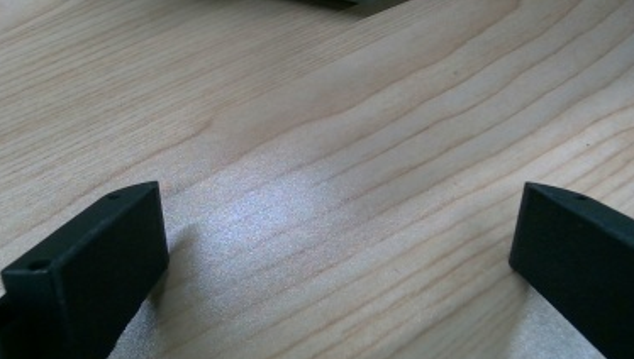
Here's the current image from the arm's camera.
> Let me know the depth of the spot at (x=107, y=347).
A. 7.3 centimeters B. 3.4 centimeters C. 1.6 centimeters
A
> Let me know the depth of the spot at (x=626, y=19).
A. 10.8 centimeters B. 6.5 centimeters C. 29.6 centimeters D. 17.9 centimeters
D
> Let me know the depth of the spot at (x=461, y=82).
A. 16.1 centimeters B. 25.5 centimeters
A
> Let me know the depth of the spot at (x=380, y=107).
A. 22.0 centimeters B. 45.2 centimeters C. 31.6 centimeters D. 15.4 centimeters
D
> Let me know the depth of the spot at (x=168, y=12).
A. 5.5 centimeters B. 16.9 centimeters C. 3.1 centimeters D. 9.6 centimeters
B
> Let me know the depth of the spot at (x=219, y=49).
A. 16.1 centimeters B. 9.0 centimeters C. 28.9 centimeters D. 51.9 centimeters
A
